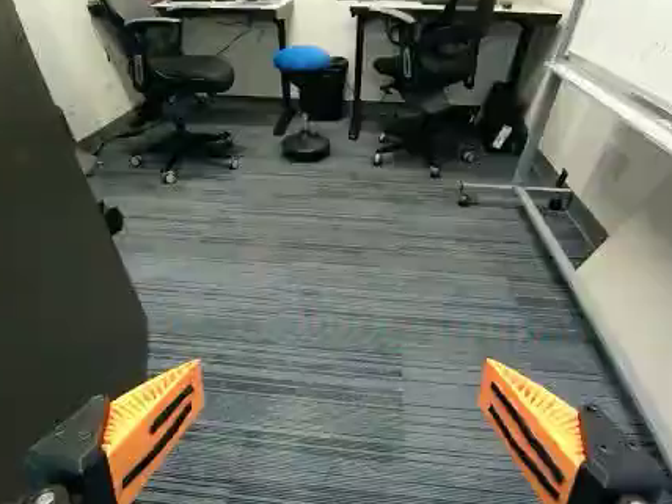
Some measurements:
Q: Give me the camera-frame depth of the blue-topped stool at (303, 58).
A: 84.0 in
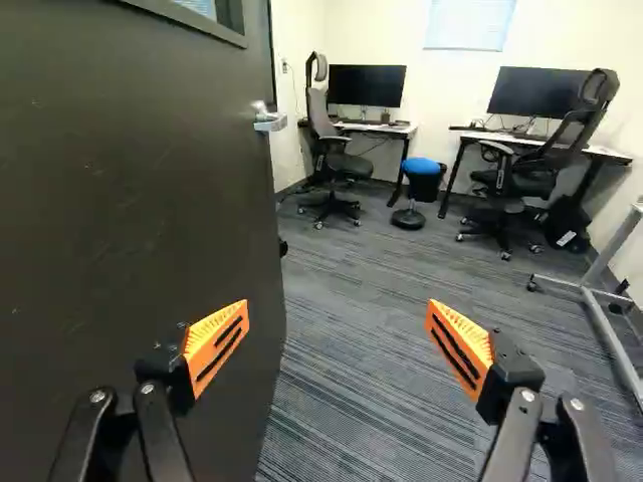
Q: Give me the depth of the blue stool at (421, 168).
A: 76.3 in
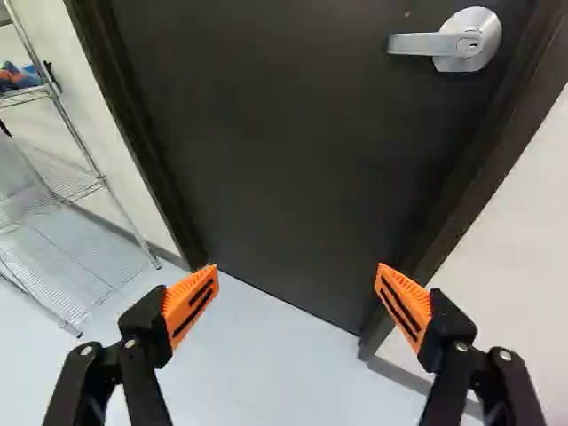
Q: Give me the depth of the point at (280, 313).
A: 43.0 in
